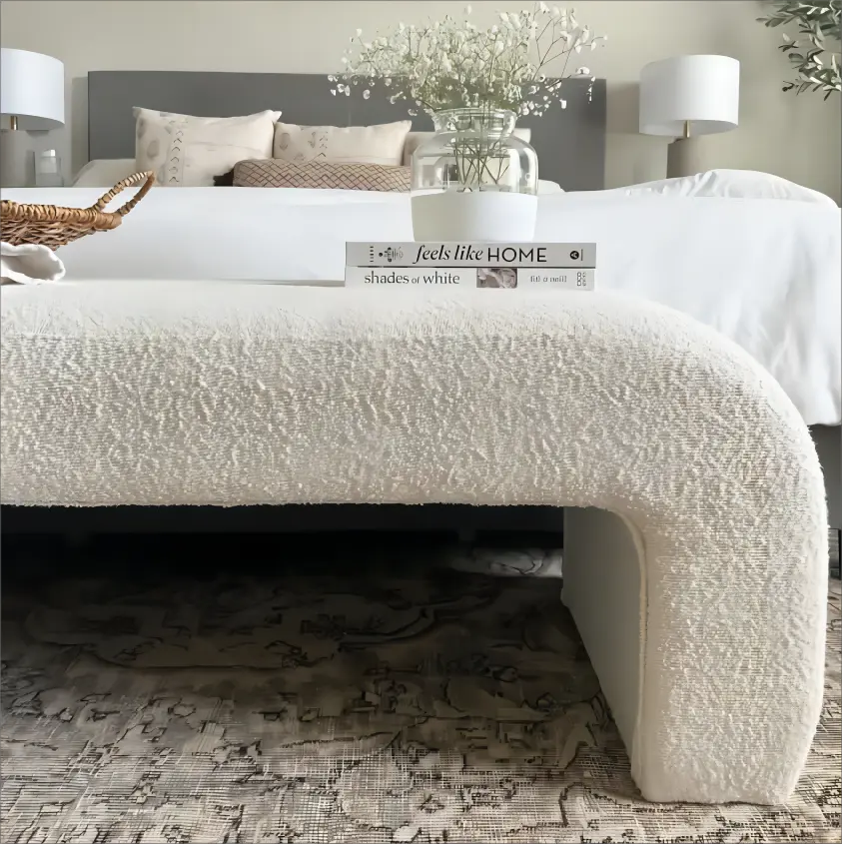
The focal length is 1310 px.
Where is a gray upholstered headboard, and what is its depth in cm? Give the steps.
Pixel: (316, 106)
Edges: (88, 94), (603, 138)
Apparent span = sqrt((603 - 88)^2 + (138 - 94)^2) = 517 px
Physical span: about 179.5 cm
Depth = focal length * physical span / apparent span = 1310 * 179.5 / 517 = 454.8 cm
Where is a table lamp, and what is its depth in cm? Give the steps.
Pixel: (689, 105)
Edges: (666, 175), (708, 56)
Apparent span = sqrt((708 - 666)^2 + (175 - 56)^2) = 126 px
Physical span: about 42.2 cm
Depth = focal length * physical span / apparent span = 1310 * 42.2 / 126 = 438.7 cm
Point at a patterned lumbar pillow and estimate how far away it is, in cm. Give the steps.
Pixel: (320, 175)
Edges: (234, 173), (410, 179)
Apparent span = sqrt((410 - 234)^2 + (179 - 173)^2) = 176 px
Physical span: about 51.3 cm
Depth = focal length * physical span / apparent span = 1310 * 51.3 / 176 = 381.8 cm
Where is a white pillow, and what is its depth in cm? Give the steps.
Pixel: (199, 144)
Edges: (135, 151), (273, 137)
Apparent span = sqrt((273 - 135)^2 + (151 - 137)^2) = 139 px
Physical span: about 44.1 cm
Depth = focal length * physical span / apparent span = 1310 * 44.1 / 139 = 415.6 cm
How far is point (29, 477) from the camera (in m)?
2.040
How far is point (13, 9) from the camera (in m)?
4.524
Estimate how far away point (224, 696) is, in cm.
234.2
